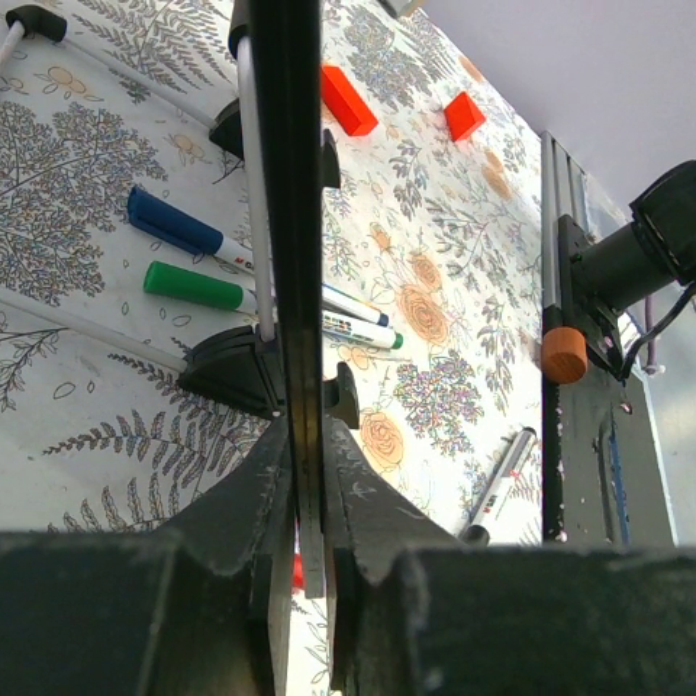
How far is the marker at (345, 326) from where the fingertips are (mm)? No need to be exact.
154
